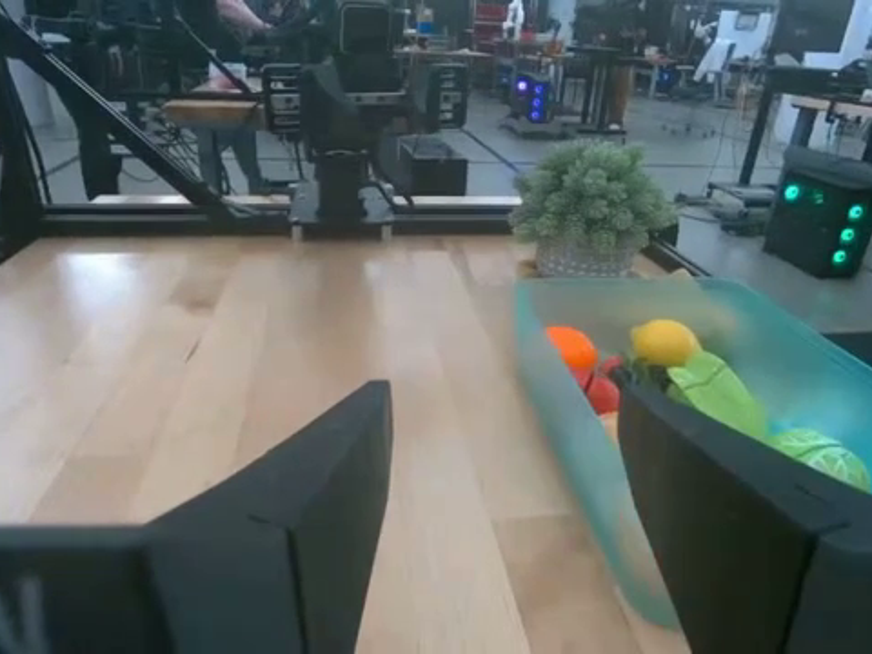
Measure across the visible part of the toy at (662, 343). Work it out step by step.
True size ≈ 4.7 cm
Edge pixels: (633, 343), (698, 343)
Apparent size = 698 − 633 = 65 px
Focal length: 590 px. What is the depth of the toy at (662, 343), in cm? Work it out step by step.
Depth = focal length × true size / apparent size = 590 × 4.7 / 65 = 42.7 cm
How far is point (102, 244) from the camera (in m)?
0.671
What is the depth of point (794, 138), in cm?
383.3
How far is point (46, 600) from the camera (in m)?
0.034
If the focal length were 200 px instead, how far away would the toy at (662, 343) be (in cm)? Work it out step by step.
Depth = focal length × true size / apparent size = 200 × 4.7 / 65 = 14.5 cm
